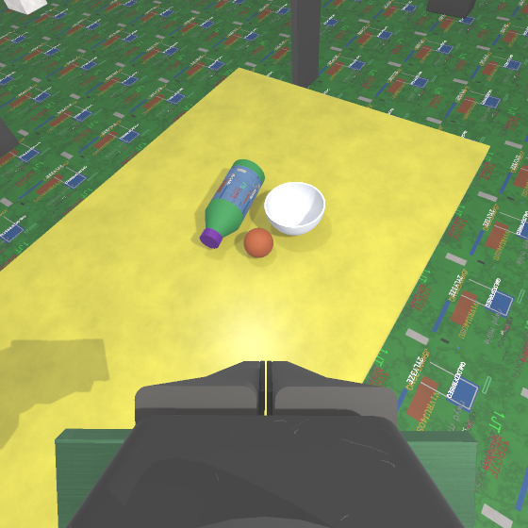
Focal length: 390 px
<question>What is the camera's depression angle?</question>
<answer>Roughly 56 degrees</answer>
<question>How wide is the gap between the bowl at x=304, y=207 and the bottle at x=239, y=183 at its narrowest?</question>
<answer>Roughly 27 mm</answer>
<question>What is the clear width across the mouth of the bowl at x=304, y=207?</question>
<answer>Roughly 83 mm</answer>
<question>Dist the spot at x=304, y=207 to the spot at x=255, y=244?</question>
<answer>Roughly 115 mm</answer>
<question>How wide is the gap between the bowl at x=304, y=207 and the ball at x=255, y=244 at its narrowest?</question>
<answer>Roughly 11 mm</answer>
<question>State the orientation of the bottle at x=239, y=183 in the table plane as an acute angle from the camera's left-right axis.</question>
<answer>Roughly 68 degrees</answer>
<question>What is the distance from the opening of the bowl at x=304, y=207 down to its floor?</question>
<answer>Roughly 43 mm</answer>
